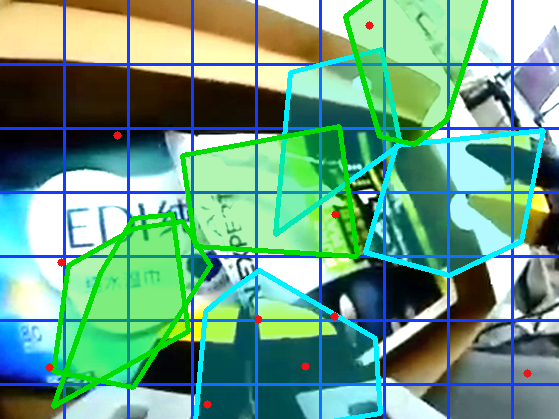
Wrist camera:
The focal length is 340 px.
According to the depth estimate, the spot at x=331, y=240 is 15.7 centimeters from the camera.
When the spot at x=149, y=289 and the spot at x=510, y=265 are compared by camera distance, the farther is the spot at x=510, y=265.
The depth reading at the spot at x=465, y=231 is 22.0 centimeters.
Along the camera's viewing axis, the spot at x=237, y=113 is 15.3 centimeters out.
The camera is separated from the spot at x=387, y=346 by 15.5 centimeters.
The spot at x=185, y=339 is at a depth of 8.9 centimeters.
